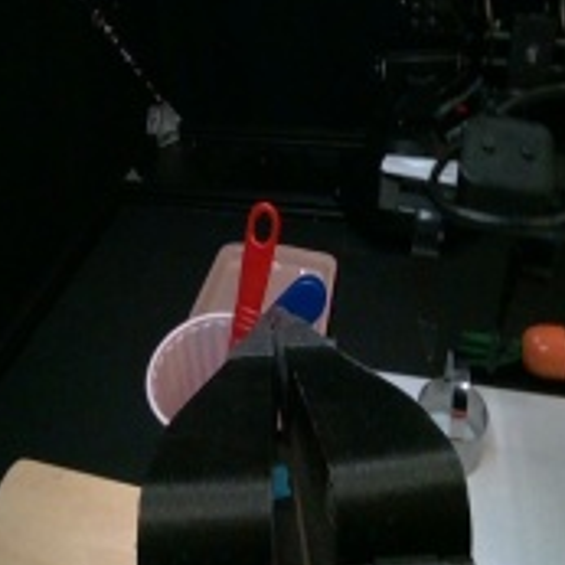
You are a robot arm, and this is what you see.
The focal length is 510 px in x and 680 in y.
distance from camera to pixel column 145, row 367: 54.5 centimetres.
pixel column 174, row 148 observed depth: 88.7 centimetres.
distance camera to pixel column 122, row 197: 77.8 centimetres.
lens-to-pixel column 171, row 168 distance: 83.7 centimetres.
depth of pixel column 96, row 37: 69.5 centimetres.
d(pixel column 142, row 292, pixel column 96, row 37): 28.8 centimetres.
